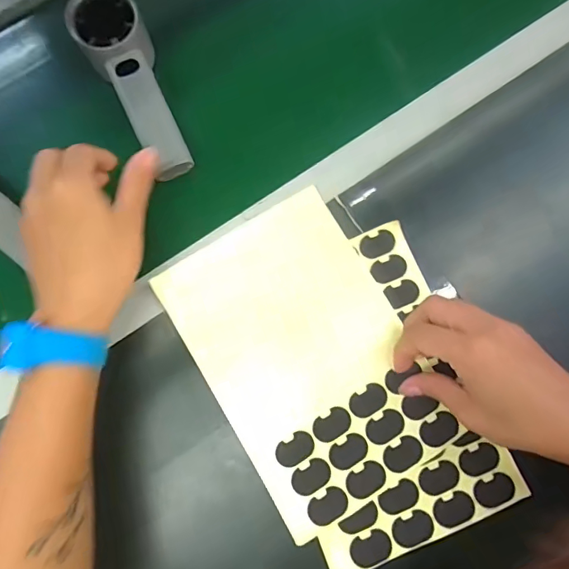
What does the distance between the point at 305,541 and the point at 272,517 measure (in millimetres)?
27

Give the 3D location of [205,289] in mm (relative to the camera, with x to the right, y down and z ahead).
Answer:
(-60, 4, 334)

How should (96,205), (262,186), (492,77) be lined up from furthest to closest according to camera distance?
(262,186), (492,77), (96,205)

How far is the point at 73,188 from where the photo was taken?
0.27 meters

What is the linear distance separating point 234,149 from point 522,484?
39.6cm

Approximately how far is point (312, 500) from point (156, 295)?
0.616 ft

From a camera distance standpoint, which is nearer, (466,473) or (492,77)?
(466,473)

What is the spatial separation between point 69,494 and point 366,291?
0.778 ft

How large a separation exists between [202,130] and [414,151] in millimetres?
229

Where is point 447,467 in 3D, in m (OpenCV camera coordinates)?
(0.118, 0.132, 0.318)

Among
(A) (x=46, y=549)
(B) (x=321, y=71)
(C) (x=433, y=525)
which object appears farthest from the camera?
(B) (x=321, y=71)

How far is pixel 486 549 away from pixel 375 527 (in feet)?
0.25

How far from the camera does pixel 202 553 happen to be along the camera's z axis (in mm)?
314

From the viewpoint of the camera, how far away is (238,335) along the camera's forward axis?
1.095ft

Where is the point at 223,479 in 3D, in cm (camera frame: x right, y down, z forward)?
(-4.4, 14.2, 32.0)

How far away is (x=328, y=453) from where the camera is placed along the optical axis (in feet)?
1.05

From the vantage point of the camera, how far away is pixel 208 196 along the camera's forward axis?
1.581 ft

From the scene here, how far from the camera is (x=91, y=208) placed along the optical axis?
26.4 cm

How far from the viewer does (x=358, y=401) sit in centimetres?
32.8

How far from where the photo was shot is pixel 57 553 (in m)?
0.23

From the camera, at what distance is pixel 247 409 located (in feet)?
1.07

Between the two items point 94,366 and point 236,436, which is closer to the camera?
point 94,366

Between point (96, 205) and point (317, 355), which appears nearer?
point (96, 205)
